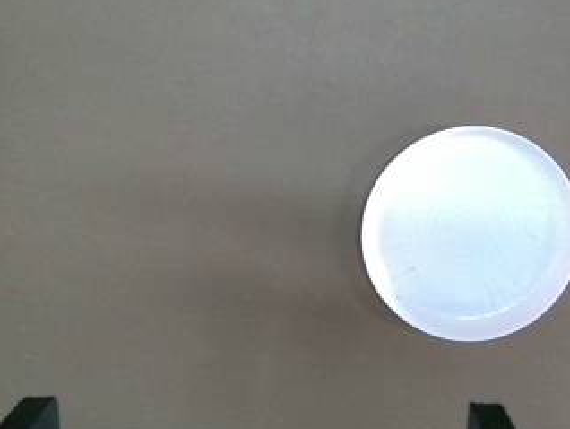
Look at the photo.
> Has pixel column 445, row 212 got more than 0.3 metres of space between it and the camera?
yep
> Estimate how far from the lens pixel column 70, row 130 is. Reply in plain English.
I'd estimate 0.607 metres.
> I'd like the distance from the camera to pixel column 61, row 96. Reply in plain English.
Pixel column 61, row 96 sits about 0.602 metres away.
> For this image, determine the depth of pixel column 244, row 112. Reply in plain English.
Somewhere near 0.594 metres.
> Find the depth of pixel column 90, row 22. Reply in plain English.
0.588 metres from the camera.
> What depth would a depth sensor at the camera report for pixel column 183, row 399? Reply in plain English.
Roughly 0.647 metres from the viewpoint.
